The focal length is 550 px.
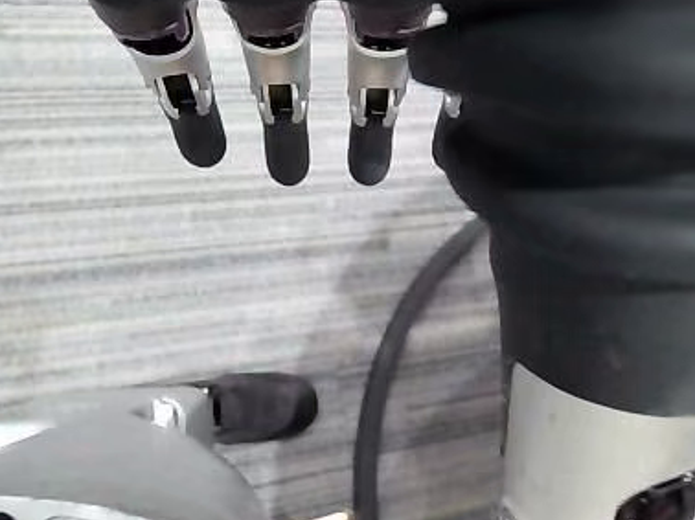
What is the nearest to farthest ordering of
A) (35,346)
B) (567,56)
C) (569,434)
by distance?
(567,56) → (569,434) → (35,346)

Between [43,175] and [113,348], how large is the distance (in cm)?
18.2

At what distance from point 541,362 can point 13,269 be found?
562 millimetres

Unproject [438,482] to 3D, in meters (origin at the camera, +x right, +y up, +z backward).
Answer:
(0.095, -0.232, -0.560)

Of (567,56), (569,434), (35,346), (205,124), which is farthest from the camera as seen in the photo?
(35,346)

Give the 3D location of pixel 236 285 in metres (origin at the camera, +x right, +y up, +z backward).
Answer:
(-0.114, -0.027, -0.565)

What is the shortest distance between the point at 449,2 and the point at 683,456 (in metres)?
0.065

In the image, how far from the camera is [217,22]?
62.9 cm

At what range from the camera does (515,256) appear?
7.2 cm

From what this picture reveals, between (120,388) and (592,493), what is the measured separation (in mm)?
516

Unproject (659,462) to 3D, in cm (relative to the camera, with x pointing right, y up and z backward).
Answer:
(4.2, -2.7, -7.3)

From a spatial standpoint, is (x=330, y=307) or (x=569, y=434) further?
(x=330, y=307)

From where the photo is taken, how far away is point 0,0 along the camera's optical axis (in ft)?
1.887

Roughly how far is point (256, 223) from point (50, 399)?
259 millimetres

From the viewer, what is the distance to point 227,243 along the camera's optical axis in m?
0.574

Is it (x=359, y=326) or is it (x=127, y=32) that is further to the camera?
(x=359, y=326)

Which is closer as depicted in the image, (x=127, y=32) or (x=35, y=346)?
(x=127, y=32)

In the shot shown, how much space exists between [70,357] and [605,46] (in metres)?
0.555

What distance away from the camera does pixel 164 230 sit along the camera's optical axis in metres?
0.562

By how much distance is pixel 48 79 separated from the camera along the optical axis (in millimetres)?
569

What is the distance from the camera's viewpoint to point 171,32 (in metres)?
0.129

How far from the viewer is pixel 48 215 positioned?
53.9 cm

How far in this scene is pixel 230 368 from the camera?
54.4cm
